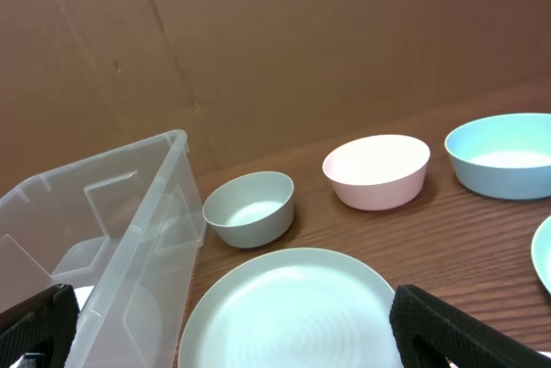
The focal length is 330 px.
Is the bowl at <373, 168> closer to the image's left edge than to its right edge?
no
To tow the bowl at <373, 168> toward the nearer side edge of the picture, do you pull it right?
yes
